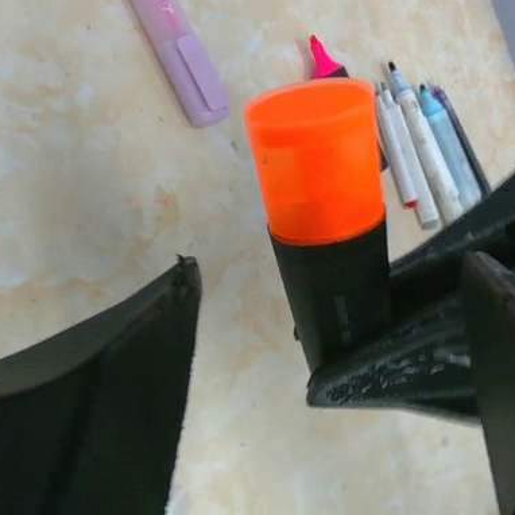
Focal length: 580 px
Prompt: Looking at this photo, what's the depth of the purple pen at <201, 91>, in cm? Roughly is fine. Return JSON.
Response: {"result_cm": 30}

Prompt: Looking at this photo, what's the depth of the orange cap at <312, 124>, in cm? Roughly is fine. Return JSON.
Response: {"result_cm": 11}

Prompt: Confirm or deny: the orange cap at <312, 124> is wider than 5 centimetres. Return JSON.
Response: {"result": false}

